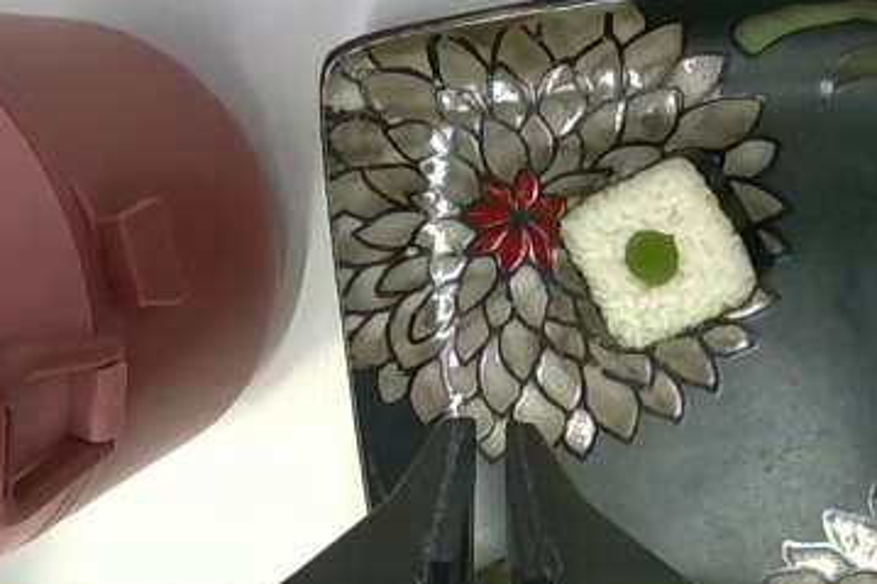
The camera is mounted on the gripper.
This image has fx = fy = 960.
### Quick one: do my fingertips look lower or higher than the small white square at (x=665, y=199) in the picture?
lower

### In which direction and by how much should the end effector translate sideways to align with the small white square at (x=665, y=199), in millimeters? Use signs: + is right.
43

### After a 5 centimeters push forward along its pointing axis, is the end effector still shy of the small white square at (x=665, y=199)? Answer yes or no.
yes

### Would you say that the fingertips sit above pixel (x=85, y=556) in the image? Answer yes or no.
yes

